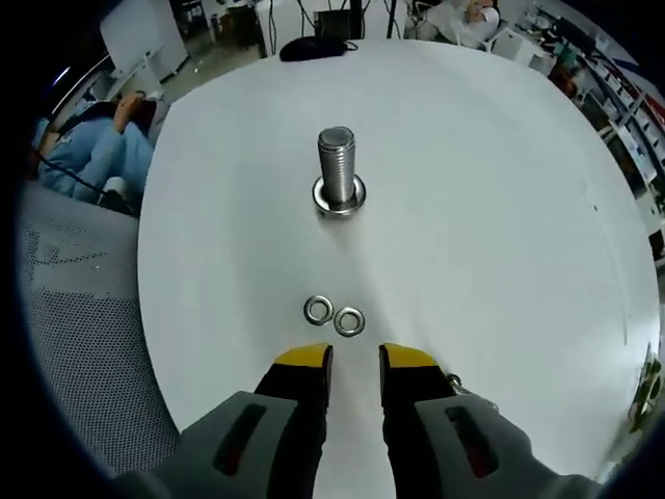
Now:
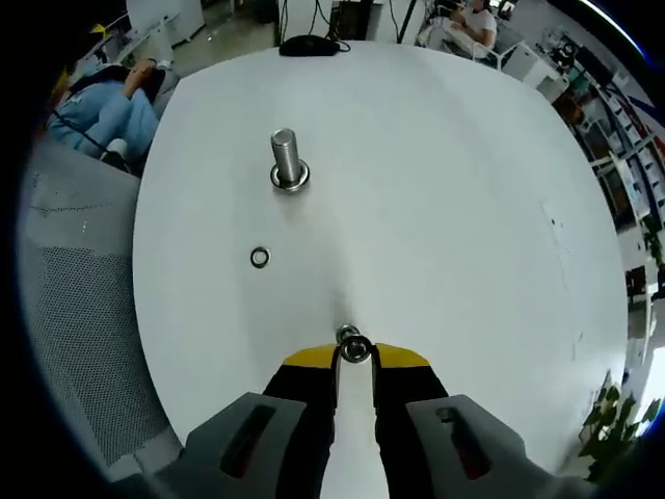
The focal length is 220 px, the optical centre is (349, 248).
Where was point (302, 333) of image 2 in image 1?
hidden
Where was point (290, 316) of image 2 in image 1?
[373, 378]
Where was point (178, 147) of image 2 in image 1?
[176, 177]
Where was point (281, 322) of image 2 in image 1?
[361, 388]
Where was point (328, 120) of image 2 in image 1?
[360, 122]
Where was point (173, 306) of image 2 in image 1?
[206, 383]
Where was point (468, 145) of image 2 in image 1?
[506, 135]
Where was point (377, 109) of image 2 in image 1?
[409, 106]
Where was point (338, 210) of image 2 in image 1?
[406, 232]
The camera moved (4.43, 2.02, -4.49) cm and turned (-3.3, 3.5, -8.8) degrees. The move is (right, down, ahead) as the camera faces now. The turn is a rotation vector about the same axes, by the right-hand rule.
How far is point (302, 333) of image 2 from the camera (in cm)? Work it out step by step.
Same point in image 1: hidden, so can't triangulate
Depth by eye: about 17.0 cm
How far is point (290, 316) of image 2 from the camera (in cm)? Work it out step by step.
Same point in image 1: (373, 378)
Lens distortion: too large to triangulate
Depth by eye: about 17.2 cm
